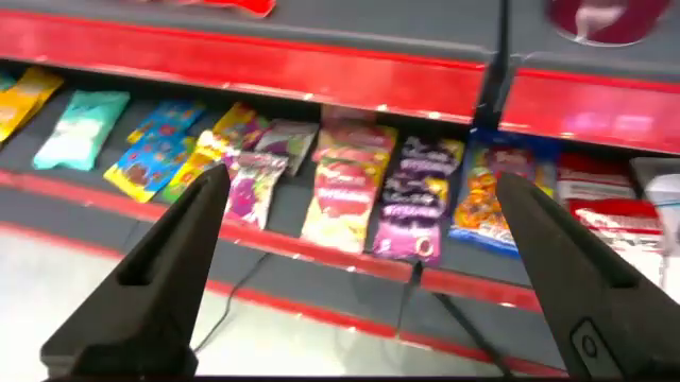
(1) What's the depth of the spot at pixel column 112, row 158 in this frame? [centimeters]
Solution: 71.3 centimeters
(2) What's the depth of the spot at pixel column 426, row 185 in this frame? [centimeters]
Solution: 60.5 centimeters
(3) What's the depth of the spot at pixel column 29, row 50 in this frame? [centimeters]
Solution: 29.9 centimeters
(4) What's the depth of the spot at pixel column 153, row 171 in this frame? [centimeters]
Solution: 68.5 centimeters
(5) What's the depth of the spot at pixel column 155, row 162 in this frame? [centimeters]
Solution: 69.2 centimeters
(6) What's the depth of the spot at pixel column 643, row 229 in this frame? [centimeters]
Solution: 51.9 centimeters
